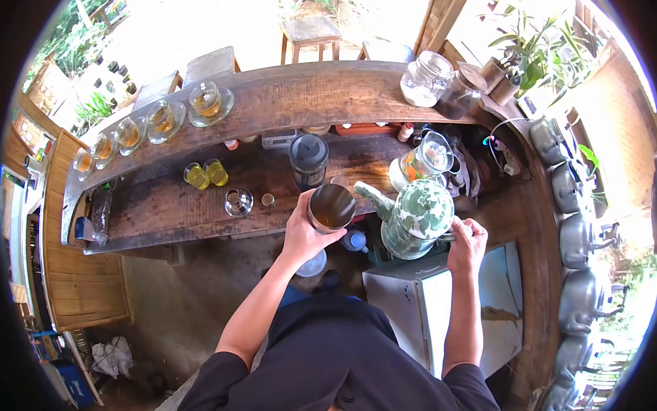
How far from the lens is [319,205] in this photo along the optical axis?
15.91 inches

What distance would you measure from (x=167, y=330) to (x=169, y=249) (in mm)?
769

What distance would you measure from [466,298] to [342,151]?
535 mm

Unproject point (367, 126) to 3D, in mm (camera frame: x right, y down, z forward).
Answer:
(126, -257, 675)

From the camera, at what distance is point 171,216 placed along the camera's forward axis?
0.574m

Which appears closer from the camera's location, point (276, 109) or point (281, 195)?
point (276, 109)

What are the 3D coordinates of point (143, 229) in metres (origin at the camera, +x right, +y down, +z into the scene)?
(-0.640, 0.082, 0.550)

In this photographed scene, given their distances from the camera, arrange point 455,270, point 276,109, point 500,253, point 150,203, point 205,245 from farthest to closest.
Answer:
point 205,245 → point 500,253 → point 150,203 → point 276,109 → point 455,270

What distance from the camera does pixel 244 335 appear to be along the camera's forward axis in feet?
1.088

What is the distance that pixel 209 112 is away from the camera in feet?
1.513

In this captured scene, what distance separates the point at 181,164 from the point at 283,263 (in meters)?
0.555

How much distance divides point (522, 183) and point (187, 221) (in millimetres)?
1240

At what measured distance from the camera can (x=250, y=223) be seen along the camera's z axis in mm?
584

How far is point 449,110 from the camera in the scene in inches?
21.73

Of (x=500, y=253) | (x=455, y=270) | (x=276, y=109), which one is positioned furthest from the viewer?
(x=500, y=253)

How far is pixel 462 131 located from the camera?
644 millimetres

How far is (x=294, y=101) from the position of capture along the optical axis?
52.3 cm

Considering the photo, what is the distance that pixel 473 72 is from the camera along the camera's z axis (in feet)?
1.374

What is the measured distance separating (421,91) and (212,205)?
2.321 feet

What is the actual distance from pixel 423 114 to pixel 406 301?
656mm

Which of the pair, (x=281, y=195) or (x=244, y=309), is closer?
(x=244, y=309)

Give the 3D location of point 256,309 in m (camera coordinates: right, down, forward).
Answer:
(-0.135, 0.193, 0.358)

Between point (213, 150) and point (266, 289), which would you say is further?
point (213, 150)
